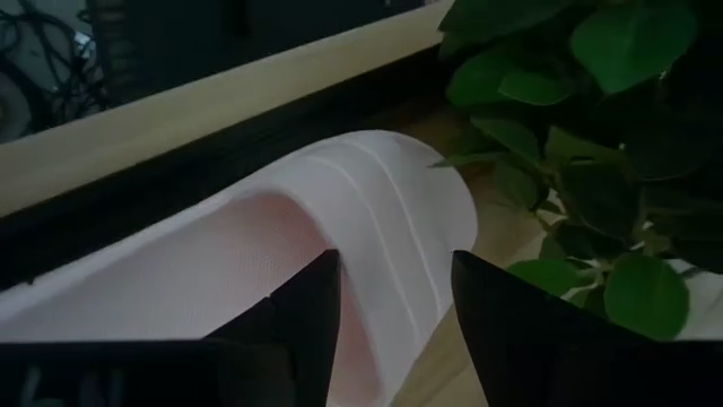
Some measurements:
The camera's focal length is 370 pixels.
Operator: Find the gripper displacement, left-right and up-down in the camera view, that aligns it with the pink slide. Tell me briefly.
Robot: About 0.6 inches to the left and 0.5 inches up.
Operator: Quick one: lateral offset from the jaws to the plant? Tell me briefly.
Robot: Around 2.0 inches to the right.
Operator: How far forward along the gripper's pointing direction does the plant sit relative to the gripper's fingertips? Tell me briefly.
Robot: Roughly 0.6 inches.
